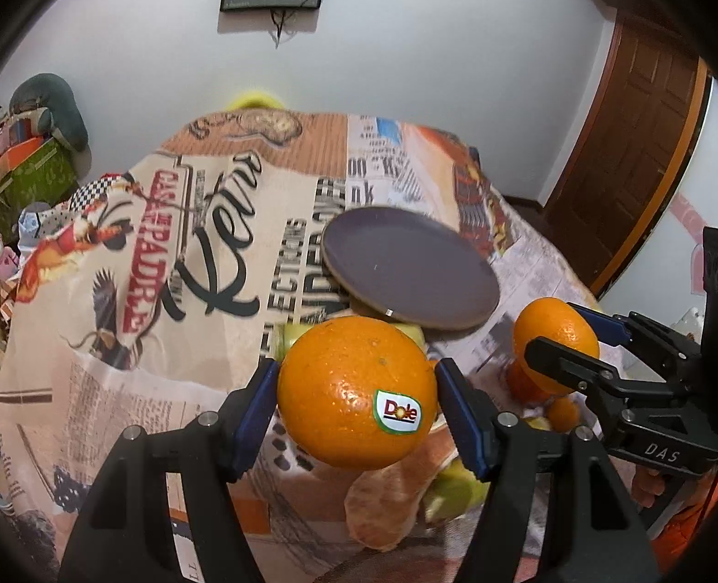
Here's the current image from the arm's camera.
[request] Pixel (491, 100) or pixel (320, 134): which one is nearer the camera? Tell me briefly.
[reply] Comparing how far pixel (491, 100) and pixel (320, 134) are from the camera, the nearer is pixel (320, 134).
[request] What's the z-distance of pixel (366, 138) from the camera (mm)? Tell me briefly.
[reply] Pixel (366, 138) sits 494 mm from the camera.
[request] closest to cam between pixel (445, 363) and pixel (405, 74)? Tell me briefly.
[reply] Looking at pixel (445, 363) and pixel (405, 74), what sits nearer the lens is pixel (445, 363).
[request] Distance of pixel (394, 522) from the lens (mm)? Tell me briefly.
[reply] Along the camera's viewing axis, pixel (394, 522) is 102 mm out.
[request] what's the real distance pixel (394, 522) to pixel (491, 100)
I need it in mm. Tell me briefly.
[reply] The distance from pixel (394, 522) to pixel (491, 100) is 1775 mm.
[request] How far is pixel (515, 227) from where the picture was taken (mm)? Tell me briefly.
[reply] The distance from the camera to pixel (515, 227) is 407 mm.
